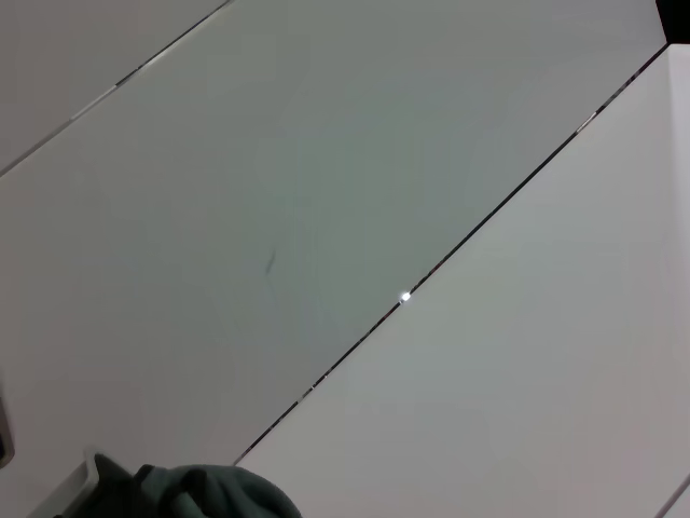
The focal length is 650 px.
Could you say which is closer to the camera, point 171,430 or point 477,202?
point 171,430

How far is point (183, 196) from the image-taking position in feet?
2.071

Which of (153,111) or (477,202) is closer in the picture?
(153,111)

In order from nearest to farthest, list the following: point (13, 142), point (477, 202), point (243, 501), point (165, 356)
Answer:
1. point (243, 501)
2. point (13, 142)
3. point (165, 356)
4. point (477, 202)

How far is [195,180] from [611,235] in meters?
0.454

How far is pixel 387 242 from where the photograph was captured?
768 millimetres

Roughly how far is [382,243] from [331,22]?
249 mm

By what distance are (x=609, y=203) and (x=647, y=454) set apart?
1.033 feet

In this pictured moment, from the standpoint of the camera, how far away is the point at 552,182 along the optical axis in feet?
2.685

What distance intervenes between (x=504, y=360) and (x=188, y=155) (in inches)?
14.87

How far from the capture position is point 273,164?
67.1 centimetres

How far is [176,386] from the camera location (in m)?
0.676

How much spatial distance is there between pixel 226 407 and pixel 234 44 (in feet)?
1.234

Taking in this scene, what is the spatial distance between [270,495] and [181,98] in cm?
36.0

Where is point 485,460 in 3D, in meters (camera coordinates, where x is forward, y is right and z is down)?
(0.610, 0.124, 0.185)

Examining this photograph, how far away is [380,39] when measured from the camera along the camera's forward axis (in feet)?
2.291

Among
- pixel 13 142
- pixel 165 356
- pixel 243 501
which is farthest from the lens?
pixel 165 356

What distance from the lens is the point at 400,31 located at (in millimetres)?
708

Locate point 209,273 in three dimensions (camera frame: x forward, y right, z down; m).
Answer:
(0.664, -0.145, 0.013)

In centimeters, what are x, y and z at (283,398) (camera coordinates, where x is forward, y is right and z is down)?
(74.9, -7.9, 15.8)

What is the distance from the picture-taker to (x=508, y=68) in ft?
2.591

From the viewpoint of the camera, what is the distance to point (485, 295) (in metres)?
0.750
